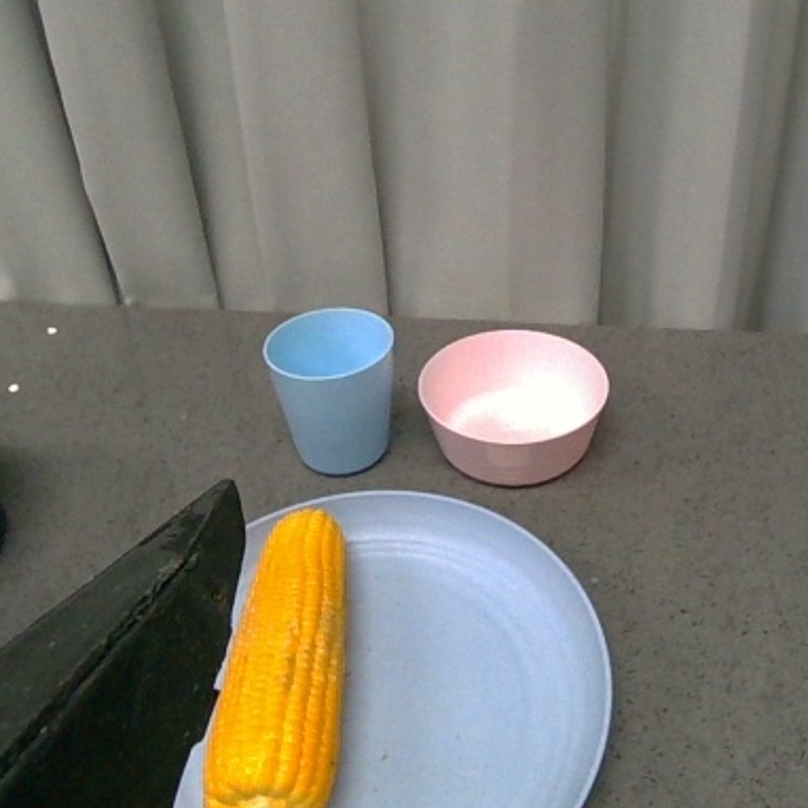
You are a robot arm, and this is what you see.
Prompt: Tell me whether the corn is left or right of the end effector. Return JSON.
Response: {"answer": "left"}

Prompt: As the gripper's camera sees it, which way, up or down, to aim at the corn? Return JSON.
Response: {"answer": "down"}

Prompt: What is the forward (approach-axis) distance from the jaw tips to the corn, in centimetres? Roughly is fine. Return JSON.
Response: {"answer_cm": 12}

